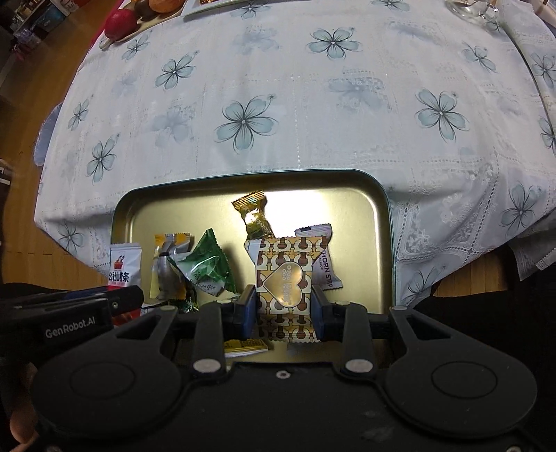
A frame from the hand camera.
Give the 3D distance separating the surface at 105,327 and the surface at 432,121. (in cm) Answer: About 37 centimetres apart.
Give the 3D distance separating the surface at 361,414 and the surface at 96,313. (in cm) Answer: About 13 centimetres apart.
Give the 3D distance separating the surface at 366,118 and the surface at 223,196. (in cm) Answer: About 19 centimetres apart.
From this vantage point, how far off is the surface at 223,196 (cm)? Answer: Looks like 28 centimetres.
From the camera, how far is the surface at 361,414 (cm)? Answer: It's 4 centimetres away.
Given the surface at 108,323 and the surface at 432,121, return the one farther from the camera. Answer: The surface at 432,121 is deeper.
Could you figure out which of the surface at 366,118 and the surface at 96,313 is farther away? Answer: the surface at 366,118
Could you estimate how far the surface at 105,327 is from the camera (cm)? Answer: About 11 centimetres from the camera.
